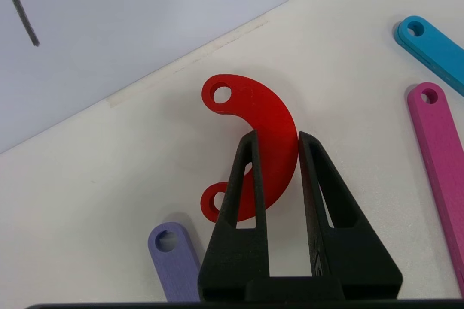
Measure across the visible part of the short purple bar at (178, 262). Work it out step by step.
Actual size ≈ 2.0 cm
Edge pixels: (156, 271), (197, 256)
Size in the image = sqrt((197 - 156)^2 + (271 - 256)^2) = 44 px
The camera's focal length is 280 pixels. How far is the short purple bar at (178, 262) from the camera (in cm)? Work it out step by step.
Depth = focal length * actual size / size in the image = 280 * 2.0 / 44 = 12.7 cm
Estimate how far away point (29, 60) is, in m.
0.159
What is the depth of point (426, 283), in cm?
13.4
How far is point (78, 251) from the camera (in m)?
0.136
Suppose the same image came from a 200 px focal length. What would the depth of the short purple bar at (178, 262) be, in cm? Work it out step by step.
Depth = focal length * actual size / size in the image = 200 * 2.0 / 44 = 9.1 cm
